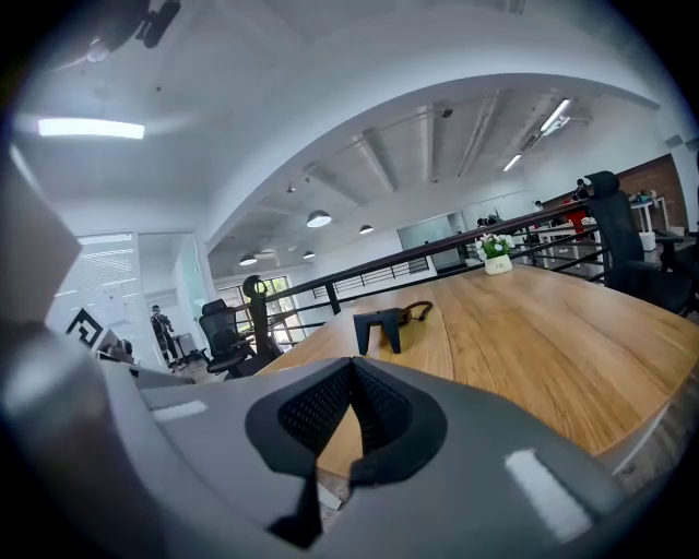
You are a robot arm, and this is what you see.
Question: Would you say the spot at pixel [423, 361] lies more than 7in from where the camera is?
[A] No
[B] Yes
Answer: [B]

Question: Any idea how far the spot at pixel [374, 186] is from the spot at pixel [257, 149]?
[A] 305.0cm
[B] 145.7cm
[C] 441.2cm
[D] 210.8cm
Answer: [C]

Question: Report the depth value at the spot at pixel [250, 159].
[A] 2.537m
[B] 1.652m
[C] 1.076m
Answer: [B]

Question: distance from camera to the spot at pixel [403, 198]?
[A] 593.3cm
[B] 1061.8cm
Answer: [A]

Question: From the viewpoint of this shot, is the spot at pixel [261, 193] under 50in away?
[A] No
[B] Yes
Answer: [A]

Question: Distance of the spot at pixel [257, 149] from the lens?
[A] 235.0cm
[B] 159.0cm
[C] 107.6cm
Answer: [B]

